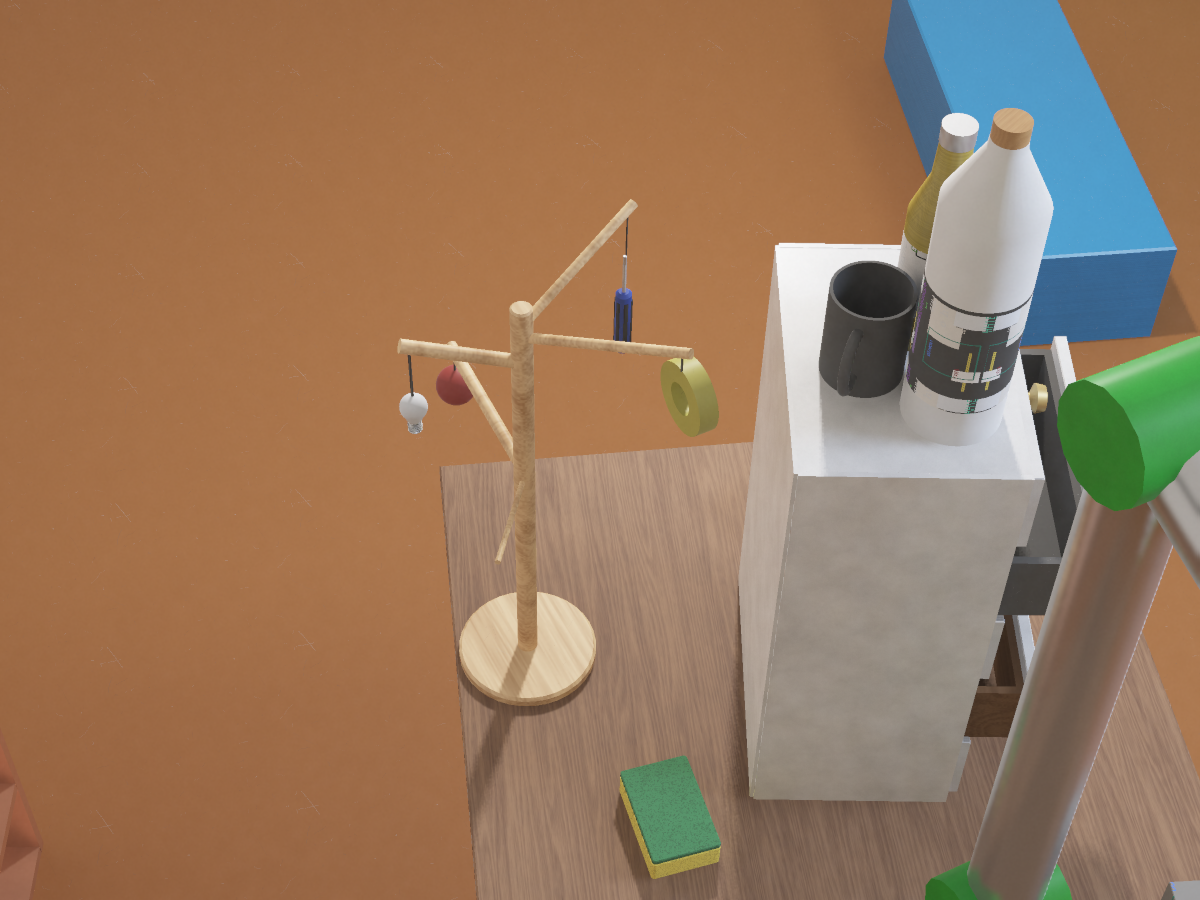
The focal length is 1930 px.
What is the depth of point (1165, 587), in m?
3.15
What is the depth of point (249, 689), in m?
2.98
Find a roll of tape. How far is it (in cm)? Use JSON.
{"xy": [689, 396], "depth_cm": 167.5}
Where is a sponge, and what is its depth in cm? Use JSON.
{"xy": [669, 817], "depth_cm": 191.8}
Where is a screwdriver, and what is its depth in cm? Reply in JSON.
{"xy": [623, 310], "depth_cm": 183.4}
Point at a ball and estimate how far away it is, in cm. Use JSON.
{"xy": [452, 387], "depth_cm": 198.6}
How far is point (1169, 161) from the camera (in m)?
3.89
